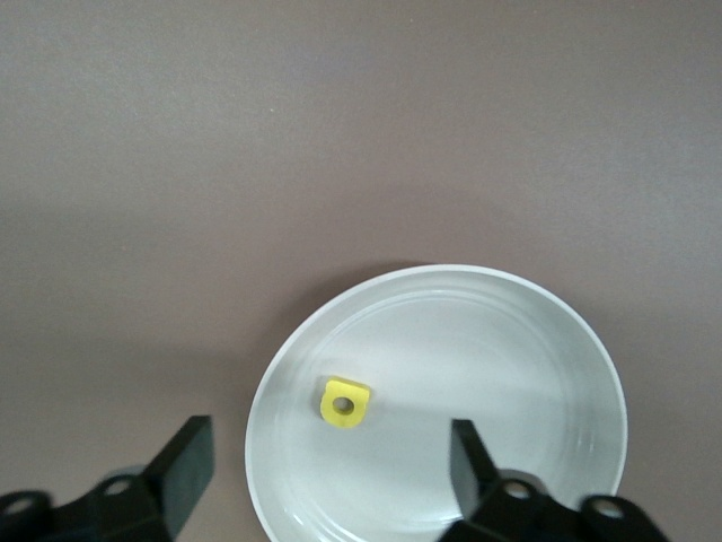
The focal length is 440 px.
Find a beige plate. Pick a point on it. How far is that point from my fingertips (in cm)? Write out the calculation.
Where the fingertips would meet: at (335, 431), depth ≈ 16.4 cm
Beige plate: at (508, 361), depth ≈ 23.6 cm
Forward = object depth - fingertip depth = 23.6 - 16.4 = 7.2 cm
Right of the fingertips ≈ 8.9 cm
Down from the fingertips ≈ -1.1 cm
Total distance = √(forward² + right² + down²) = √(7.2² + 8.9² + (-1.1)²) = 11.5 cm
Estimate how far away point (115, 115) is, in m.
0.21
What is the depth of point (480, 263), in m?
0.23
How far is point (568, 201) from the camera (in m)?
0.23
